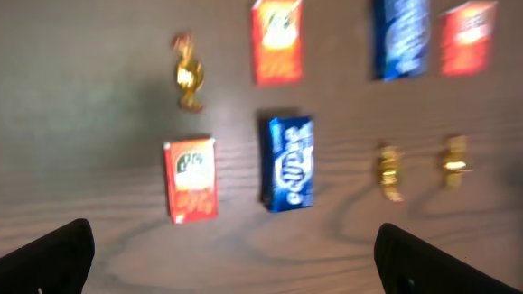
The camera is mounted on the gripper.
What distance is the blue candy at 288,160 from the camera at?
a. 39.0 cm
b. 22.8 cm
b. 22.8 cm

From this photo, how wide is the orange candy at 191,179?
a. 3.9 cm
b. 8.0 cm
a. 3.9 cm

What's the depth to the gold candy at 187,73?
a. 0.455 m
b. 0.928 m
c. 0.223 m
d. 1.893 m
c. 0.223 m

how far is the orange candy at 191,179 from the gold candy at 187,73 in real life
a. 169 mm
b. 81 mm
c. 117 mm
b. 81 mm

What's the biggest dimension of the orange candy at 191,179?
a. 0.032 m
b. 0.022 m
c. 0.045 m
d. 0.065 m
d. 0.065 m

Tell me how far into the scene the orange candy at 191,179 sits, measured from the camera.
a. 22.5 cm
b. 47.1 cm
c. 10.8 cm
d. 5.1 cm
a. 22.5 cm

